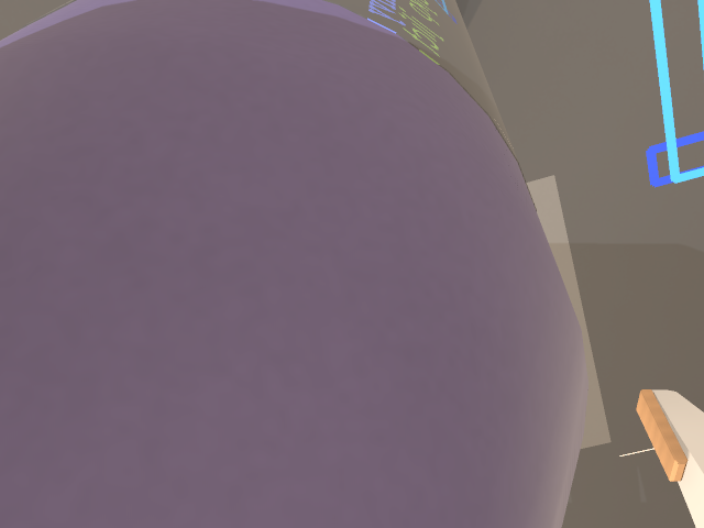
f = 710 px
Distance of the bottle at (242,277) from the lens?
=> About 2.8 cm.
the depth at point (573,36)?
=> About 14.4 cm.
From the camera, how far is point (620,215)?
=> About 16.5 cm.
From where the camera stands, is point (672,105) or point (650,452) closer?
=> Point (672,105).
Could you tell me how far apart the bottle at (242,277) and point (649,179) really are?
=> About 15.2 cm.
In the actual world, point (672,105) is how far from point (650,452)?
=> About 10.8 cm.
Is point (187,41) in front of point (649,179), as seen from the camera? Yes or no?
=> Yes.
